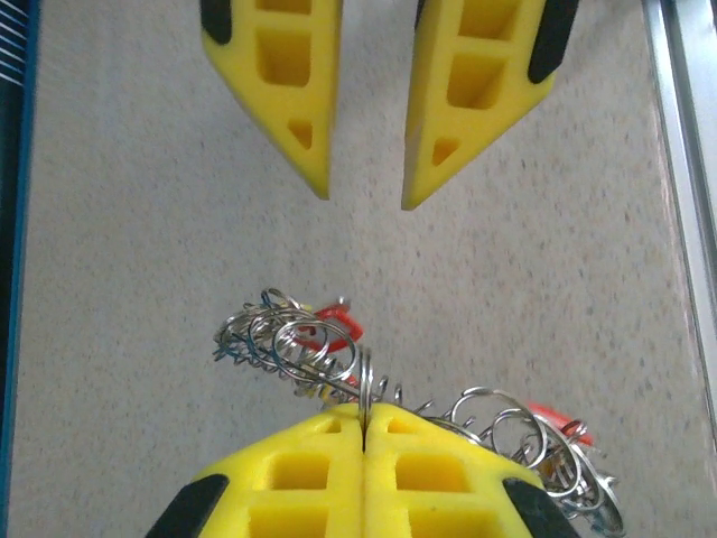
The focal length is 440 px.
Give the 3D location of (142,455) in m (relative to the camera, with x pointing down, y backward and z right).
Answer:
(0.195, -0.450, -0.224)

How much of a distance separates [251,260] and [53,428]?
0.32 meters

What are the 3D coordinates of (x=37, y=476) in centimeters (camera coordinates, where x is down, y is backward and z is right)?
(24.1, -50.0, -37.2)

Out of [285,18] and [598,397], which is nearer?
[285,18]

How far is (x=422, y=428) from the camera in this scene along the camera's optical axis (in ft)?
0.26

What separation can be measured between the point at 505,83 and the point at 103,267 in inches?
20.88

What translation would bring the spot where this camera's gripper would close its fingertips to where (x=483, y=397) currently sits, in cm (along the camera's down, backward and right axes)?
(6.6, -24.6, 9.6)

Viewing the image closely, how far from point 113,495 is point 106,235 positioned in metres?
0.29

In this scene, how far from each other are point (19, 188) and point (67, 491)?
1.307ft

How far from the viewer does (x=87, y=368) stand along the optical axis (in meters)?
0.49

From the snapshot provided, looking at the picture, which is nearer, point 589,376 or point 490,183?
point 589,376

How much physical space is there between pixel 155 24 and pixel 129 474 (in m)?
0.52

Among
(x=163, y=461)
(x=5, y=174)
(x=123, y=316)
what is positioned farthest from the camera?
(x=5, y=174)

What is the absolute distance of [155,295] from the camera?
1.542 feet

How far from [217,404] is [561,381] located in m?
0.31

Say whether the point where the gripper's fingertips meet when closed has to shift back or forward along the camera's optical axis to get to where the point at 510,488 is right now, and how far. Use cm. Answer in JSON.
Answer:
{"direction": "back", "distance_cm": 3.3}

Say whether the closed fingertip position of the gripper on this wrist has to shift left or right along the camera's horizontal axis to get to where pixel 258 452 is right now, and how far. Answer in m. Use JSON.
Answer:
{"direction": "left", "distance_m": 0.017}

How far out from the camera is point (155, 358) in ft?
1.51

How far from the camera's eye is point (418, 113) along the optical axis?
0.10 m

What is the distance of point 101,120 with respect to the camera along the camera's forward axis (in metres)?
0.54

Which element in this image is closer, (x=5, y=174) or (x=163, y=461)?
(x=163, y=461)

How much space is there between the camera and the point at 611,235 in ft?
1.05

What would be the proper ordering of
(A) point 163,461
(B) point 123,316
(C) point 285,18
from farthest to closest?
1. (B) point 123,316
2. (A) point 163,461
3. (C) point 285,18

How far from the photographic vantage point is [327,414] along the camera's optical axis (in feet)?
0.28

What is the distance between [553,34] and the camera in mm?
83

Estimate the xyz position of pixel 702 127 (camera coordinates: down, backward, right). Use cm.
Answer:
(-10.1, -30.9, 24.7)

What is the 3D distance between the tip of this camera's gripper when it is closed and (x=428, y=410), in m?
0.28
